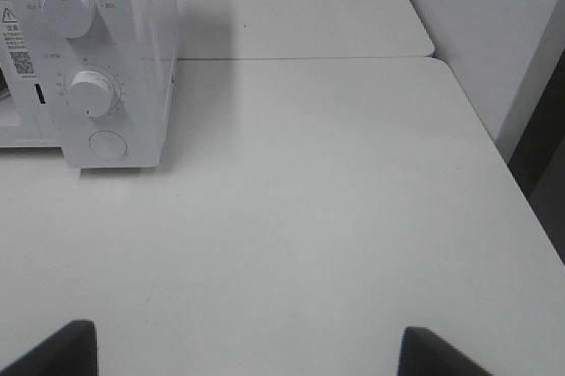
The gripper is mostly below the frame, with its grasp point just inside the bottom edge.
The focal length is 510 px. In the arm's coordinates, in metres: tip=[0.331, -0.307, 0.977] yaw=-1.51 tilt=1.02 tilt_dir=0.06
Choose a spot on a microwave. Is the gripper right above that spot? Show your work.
Microwave: pixel (74, 76)
Spot straight below the gripper: below the picture
Offset right in the picture ≈ -0.147 m
Offset up in the picture ≈ 0.323 m
Picture right, in the arm's axes = (cos(yaw), sin(yaw)) = (cos(-1.51), sin(-1.51)) = (0.061, -0.998)
Picture up, in the arm's axes = (-sin(yaw), cos(yaw)) = (0.998, 0.061)
Move = offset right × picture right + offset up × picture up = -0.147 × (0.061, -0.998) + 0.323 × (0.998, 0.061) = (0.313, 0.166) m
Goal = tip + move = (0.331, -0.307) + (0.313, 0.166) = (0.644, -0.141) m
Distance to move = √(0.313² + 0.166²) = 0.354 m
Lined up (within 0.02 m)? 0.354 ≥ 0.02, so no
